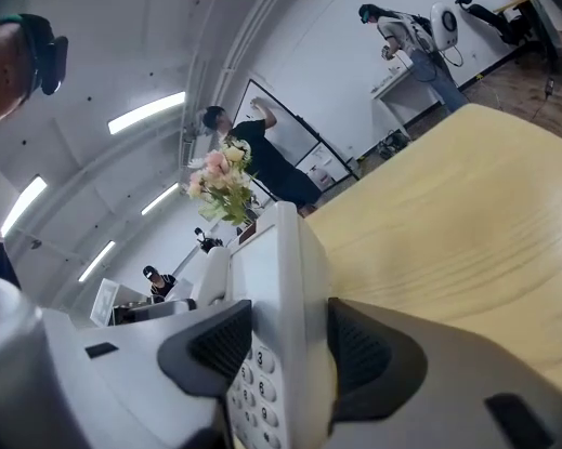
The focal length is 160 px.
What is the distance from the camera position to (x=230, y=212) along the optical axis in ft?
1.179

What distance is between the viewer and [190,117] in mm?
3045

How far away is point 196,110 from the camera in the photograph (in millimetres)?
3020

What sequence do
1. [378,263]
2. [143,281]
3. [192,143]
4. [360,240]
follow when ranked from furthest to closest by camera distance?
[143,281] → [192,143] → [360,240] → [378,263]

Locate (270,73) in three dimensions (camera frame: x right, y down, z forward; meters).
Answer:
(-0.228, -2.804, 2.376)

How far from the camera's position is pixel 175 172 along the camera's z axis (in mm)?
4552

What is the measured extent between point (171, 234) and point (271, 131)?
17.021 ft

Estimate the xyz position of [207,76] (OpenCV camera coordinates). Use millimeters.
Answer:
(-1541, -3022, 2504)

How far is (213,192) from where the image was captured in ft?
1.097

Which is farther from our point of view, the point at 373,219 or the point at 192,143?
the point at 192,143

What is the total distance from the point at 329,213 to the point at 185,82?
13.935 feet

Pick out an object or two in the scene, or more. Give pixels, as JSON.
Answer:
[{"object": "keypad", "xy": [252, 384]}]

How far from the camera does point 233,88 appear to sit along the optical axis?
2.874m

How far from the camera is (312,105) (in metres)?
2.515

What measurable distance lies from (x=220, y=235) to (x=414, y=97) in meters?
6.417

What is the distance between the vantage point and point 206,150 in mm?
4353

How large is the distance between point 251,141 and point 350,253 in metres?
1.302

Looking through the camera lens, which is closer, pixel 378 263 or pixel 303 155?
pixel 378 263
